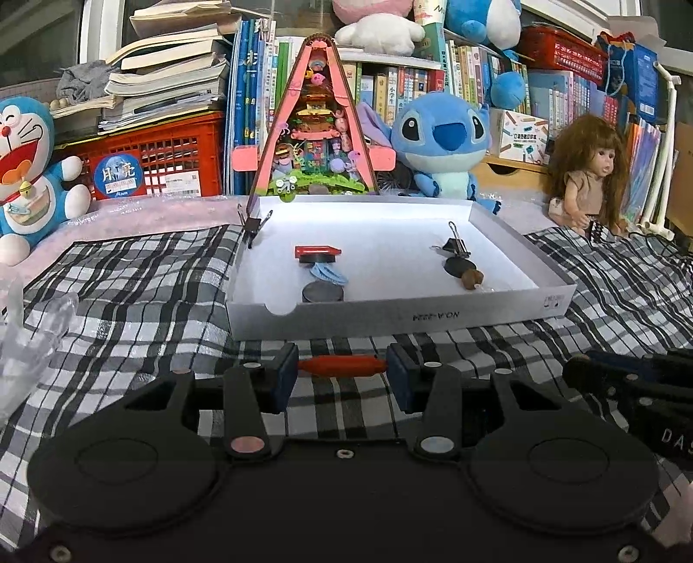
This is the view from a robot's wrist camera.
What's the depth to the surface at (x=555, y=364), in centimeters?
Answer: about 20.0 cm
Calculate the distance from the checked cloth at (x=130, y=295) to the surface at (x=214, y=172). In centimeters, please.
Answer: about 27.3 cm
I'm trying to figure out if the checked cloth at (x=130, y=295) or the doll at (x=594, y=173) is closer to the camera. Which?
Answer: the checked cloth
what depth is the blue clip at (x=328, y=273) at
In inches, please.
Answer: about 10.9 in
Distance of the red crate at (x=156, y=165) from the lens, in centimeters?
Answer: about 43.3 cm
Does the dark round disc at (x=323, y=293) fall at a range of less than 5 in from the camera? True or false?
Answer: false
